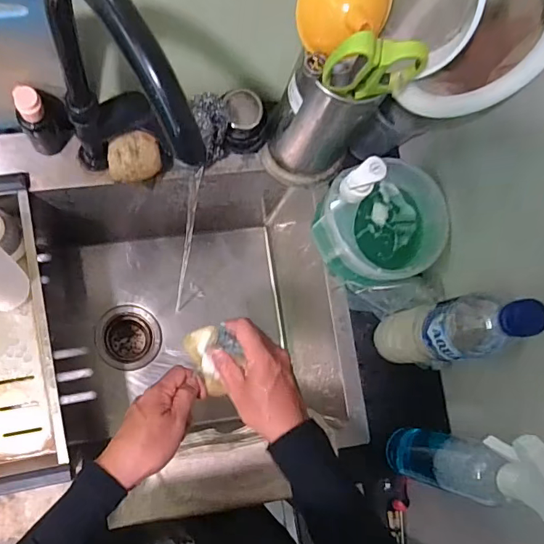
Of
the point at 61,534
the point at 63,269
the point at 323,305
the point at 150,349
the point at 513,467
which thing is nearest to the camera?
the point at 61,534

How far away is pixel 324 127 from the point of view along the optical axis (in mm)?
543

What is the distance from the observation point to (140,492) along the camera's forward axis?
48.2cm

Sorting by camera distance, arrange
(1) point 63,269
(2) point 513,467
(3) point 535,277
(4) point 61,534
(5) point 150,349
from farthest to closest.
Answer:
(1) point 63,269 → (5) point 150,349 → (3) point 535,277 → (2) point 513,467 → (4) point 61,534

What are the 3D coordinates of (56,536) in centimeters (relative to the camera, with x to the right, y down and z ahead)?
(-18.3, 22.5, 32.7)

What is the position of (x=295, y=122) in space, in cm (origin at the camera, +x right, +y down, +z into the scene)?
(2.1, -16.3, 55.2)

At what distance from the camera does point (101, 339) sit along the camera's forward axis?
0.700 m

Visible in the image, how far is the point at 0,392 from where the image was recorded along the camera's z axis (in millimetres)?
514

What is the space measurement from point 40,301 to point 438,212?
49.3 centimetres

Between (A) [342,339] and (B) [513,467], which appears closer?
(B) [513,467]

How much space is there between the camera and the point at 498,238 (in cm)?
51.1

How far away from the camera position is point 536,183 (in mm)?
461

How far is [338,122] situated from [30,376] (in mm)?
477

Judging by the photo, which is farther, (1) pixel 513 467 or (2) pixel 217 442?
(2) pixel 217 442

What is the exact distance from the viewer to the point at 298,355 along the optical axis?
728 mm

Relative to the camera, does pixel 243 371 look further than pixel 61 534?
Yes

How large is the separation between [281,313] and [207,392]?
32.3cm

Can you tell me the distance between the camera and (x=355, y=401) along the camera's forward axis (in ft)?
1.890

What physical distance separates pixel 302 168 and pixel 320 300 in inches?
6.71

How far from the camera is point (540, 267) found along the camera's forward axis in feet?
1.530

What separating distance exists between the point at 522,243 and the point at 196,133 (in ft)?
1.153

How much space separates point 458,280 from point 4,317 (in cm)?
56.5

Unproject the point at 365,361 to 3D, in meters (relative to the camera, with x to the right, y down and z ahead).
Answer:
(0.119, 0.121, 0.594)
